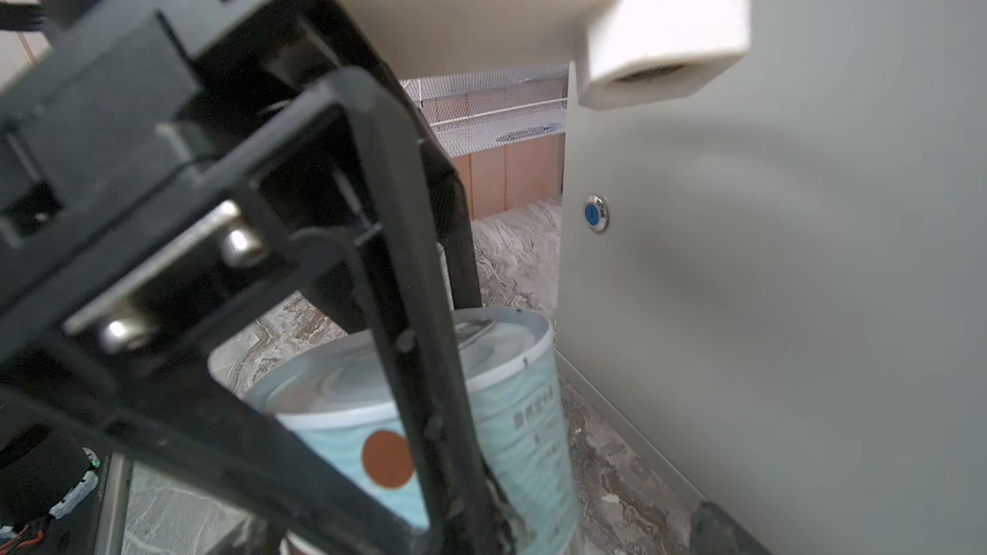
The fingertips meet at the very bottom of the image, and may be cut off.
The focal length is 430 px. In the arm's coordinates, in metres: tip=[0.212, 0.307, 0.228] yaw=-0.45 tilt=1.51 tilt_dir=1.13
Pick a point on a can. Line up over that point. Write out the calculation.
Can: at (362, 433)
Where the gripper would land: (474, 528)
Gap right in the image: about -0.017 m
Gap up in the image: about -0.004 m
Image right, in the arm's axes = (cos(yaw), sin(yaw)) = (cos(-0.45), sin(-0.45)) = (0.900, -0.435)
Image up, in the arm's axes = (-sin(yaw), cos(yaw)) = (0.435, 0.900)
Move = gap right * image right + gap up * image up = -0.017 * (0.900, -0.435) + (-0.004) * (0.435, 0.900) = (-0.017, 0.004) m
New position = tip + move = (0.212, 0.307) + (-0.017, 0.004) = (0.195, 0.311) m
Length of the move = sqrt((-0.017)^2 + 0.004^2) = 0.017 m
Lined up before the move (within 0.02 m)? 0.017 < 0.02, so yes
